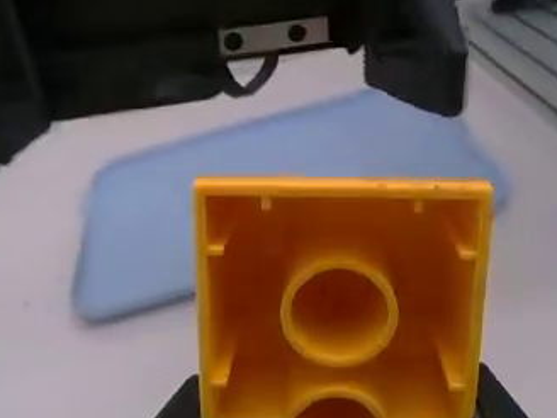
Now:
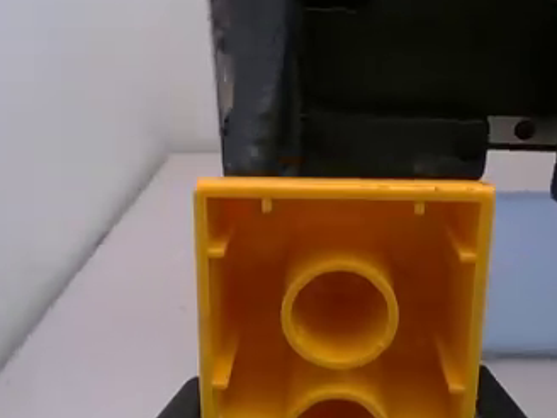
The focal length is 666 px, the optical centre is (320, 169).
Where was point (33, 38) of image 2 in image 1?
out of view
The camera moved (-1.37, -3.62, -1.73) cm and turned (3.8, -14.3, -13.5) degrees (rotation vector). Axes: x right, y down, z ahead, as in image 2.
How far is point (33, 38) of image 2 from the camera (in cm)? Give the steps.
Same point in image 1: out of view, so can't triangulate
Depth ≈ 68.0 cm
